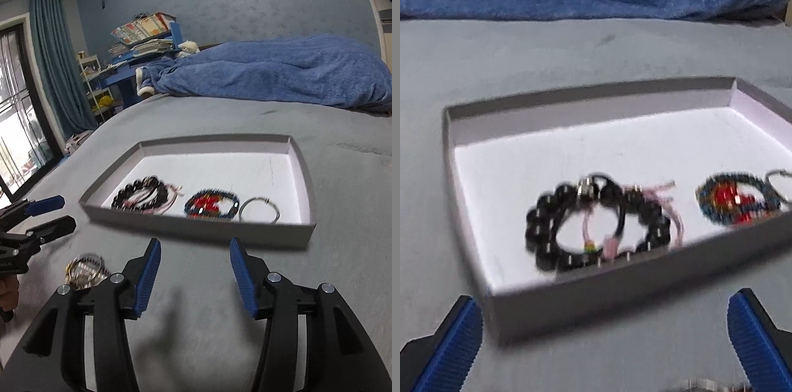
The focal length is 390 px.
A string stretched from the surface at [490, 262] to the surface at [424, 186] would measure 0.10 metres.
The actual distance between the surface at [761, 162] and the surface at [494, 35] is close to 0.49 metres.
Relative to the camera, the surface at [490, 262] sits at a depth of 0.20 metres.
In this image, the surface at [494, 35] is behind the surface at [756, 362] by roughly 0.51 metres.
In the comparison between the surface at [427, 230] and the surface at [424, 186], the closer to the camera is the surface at [427, 230].
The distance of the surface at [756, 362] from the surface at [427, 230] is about 0.20 metres.
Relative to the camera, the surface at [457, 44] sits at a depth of 0.56 metres.
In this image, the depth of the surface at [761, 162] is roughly 0.31 metres.
